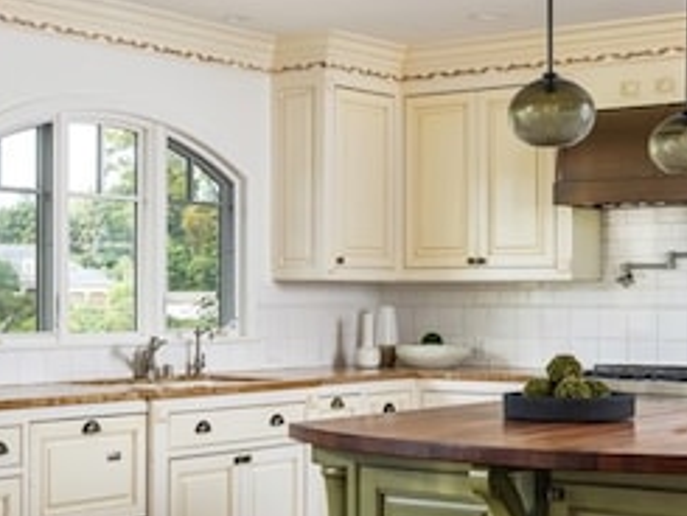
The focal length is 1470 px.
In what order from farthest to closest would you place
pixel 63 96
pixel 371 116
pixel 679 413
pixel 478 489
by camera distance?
pixel 371 116 → pixel 63 96 → pixel 679 413 → pixel 478 489

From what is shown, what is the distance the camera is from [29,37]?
6064mm

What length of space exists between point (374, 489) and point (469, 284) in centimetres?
390

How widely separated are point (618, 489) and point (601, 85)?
12.4ft

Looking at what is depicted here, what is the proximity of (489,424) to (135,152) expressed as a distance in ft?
10.1

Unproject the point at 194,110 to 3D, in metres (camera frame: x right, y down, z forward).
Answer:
(-0.70, -0.69, 6.90)

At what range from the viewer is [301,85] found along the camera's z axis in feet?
23.7

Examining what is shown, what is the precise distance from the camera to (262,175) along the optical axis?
7265mm

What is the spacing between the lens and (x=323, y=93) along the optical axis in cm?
716

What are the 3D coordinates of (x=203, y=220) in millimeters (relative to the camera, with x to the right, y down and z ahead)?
(-680, -183, 7100)

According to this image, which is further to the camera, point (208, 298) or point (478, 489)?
point (208, 298)

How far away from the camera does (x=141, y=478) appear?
5.58 meters

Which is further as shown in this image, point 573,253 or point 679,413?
point 573,253

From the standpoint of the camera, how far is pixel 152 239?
264 inches

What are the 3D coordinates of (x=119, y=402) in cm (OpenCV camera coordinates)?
(-84, 54, 547)

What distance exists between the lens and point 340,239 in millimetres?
7231

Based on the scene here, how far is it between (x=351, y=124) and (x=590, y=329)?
61.7 inches

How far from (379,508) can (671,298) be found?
11.7ft

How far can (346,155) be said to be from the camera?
728 cm

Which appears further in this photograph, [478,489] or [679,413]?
[679,413]

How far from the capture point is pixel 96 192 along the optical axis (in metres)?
6.46

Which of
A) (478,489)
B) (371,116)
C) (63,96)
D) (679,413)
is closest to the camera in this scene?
(478,489)

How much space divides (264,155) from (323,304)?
88cm
